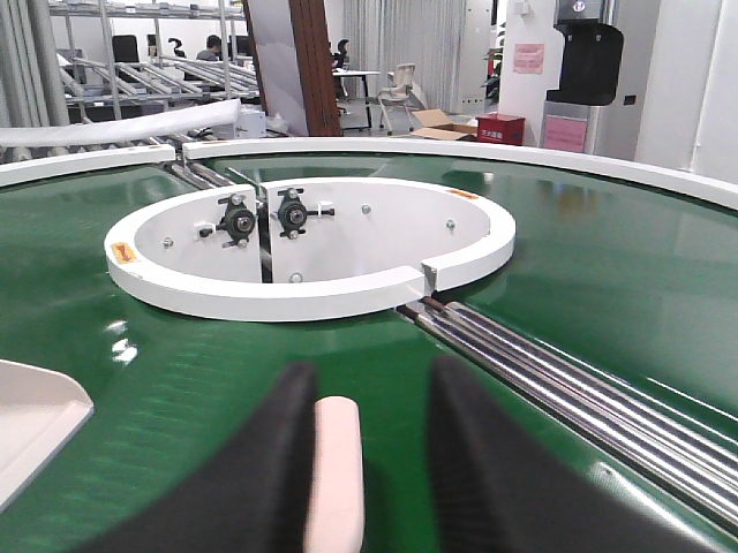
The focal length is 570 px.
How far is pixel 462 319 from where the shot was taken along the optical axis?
0.685m

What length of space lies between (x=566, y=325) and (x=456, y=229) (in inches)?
16.90

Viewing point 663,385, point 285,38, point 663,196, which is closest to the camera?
point 663,385

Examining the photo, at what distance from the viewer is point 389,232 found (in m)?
1.177

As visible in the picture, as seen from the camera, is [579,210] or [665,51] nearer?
[579,210]

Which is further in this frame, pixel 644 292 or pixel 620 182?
pixel 620 182

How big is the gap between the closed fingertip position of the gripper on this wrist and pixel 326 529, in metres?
0.231

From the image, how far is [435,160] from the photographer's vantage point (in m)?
1.610

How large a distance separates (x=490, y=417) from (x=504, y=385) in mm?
488

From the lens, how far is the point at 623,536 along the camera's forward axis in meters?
0.060

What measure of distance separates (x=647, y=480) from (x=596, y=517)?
0.438 meters

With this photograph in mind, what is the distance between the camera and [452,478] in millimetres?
94

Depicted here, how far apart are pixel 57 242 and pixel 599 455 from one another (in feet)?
2.801

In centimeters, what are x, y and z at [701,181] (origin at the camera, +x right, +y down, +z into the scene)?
(69.0, -16.0, 120.1)

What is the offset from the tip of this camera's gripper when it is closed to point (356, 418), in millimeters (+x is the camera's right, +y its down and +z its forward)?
(-10, 86, 293)

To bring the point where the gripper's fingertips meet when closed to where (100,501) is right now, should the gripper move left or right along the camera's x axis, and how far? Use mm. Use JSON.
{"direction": "left", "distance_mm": 195}

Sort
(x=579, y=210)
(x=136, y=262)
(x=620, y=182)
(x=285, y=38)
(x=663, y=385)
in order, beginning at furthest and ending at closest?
(x=285, y=38)
(x=620, y=182)
(x=579, y=210)
(x=136, y=262)
(x=663, y=385)

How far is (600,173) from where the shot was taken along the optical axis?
4.637 ft

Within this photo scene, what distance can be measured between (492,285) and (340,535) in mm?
525

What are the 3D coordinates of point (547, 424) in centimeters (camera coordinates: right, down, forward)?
(15.4, 14.5, 50.0)

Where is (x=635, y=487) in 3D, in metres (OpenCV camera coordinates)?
(0.198, 0.172, 0.430)

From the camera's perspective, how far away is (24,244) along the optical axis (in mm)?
924

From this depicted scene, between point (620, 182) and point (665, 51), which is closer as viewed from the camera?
point (620, 182)

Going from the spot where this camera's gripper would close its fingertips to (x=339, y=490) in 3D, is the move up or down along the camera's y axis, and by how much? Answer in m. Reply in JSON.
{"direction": "down", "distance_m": 0.109}

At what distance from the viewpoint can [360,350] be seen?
612 mm

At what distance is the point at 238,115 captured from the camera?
1.994 metres

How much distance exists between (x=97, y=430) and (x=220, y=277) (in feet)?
2.018
